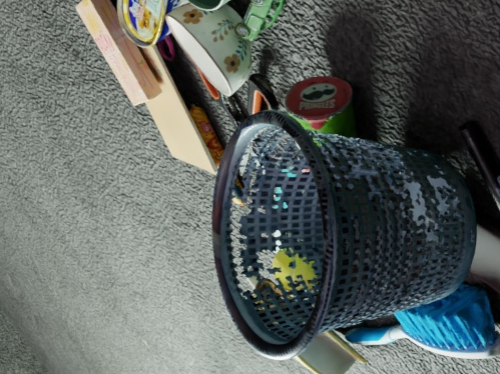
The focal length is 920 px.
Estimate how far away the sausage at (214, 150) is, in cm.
122.7
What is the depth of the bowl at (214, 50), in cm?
101.3
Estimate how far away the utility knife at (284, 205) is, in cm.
118.4
